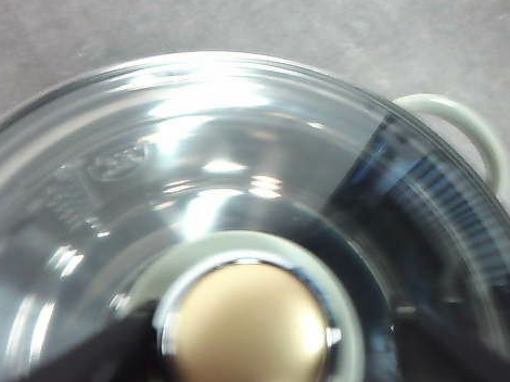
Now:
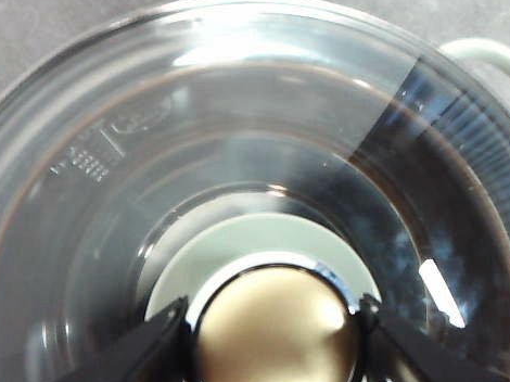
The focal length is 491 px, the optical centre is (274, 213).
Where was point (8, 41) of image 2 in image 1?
out of view
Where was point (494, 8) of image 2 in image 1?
[440, 87]
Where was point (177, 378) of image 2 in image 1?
on the gripper
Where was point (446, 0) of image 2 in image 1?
[397, 80]
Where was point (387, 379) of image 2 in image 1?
on the gripper
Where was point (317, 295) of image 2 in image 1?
moved
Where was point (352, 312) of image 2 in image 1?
moved
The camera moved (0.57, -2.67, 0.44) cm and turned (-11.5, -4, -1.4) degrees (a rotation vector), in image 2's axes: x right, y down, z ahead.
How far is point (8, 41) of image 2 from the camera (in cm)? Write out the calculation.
In image 1: out of view, so can't triangulate
Estimated depth ≈ 32.4 cm
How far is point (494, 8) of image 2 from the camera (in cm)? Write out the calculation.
In image 1: (440, 87)
Lens distortion: small
Corrected for the turn = (440, 87) rotated by (11.5, 4, 1.4) degrees = (499, -26)
Shift in y = -26 - 8 = -34 px
Pixels from centre = -26 - 213 = -239 px
Depth = (focal length × move down - pixels from centre × move ahead) / shift = (491 × (-2.67) - (-239) × 0.44) / (-34) = (-1310.97 - (-105.16)) / (-34) = -1205.81 / (-34) = 35.5 cm
